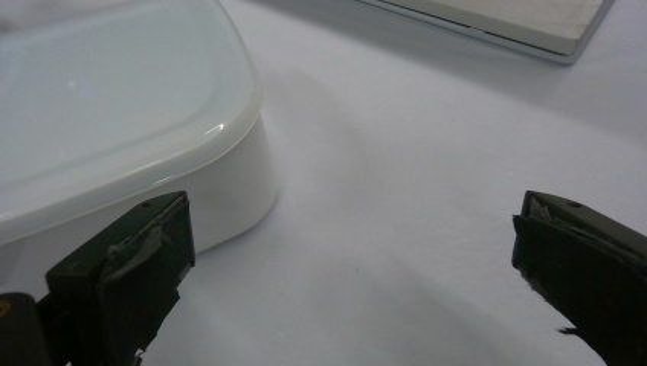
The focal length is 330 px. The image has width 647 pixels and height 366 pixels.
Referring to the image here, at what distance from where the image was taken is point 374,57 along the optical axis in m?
0.218

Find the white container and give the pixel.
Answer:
[113,121]

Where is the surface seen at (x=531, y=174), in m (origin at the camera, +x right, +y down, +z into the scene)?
(0.099, -0.004, 0.156)

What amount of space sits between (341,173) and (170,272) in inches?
4.11

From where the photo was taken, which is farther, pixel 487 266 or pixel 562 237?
pixel 487 266

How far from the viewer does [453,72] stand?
20.3 centimetres

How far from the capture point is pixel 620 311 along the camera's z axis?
0.063 m

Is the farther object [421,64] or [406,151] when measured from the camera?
[421,64]

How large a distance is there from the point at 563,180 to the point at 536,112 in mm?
45

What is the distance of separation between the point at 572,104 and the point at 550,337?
0.128 m

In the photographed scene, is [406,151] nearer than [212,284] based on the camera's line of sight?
No

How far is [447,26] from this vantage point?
0.226 m

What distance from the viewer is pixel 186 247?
3.34 inches

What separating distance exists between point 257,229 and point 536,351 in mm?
118

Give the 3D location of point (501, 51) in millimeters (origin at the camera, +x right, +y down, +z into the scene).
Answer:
(114, -84, 210)

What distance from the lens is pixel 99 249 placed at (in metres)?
0.063

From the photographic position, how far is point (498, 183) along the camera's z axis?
156 millimetres

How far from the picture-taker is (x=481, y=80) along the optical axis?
0.196 m
